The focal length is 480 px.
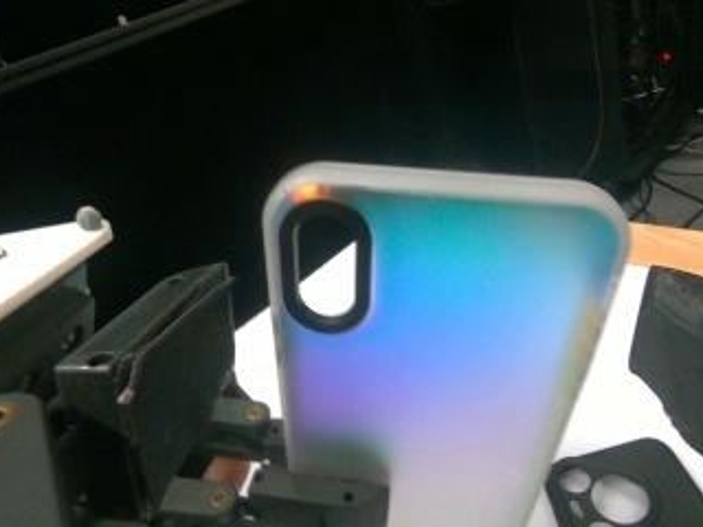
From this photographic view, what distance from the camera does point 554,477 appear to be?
27.8cm

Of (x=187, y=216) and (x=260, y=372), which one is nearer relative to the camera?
(x=260, y=372)

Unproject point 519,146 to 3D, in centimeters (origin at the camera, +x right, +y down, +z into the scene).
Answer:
(53.5, -37.4, 148.4)

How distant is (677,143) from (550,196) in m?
2.136

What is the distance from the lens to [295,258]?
3.87 inches

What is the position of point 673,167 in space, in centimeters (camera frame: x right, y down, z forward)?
(116.8, -34.7, 164.8)

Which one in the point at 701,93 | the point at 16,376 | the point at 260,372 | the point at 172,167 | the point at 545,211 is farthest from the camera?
the point at 701,93

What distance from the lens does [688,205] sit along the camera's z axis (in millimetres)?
1462

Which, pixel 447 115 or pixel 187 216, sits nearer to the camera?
pixel 187 216

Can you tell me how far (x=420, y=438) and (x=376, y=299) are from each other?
0.046 meters

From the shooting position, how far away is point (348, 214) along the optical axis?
0.301 feet

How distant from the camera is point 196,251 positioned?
3.792ft

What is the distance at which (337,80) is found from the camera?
1.365m

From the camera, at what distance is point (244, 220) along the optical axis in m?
1.235

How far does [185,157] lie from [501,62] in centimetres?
91.4

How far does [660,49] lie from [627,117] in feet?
1.472

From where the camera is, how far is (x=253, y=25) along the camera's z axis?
3.814ft

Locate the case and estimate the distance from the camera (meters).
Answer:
(447, 352), 0.108 meters
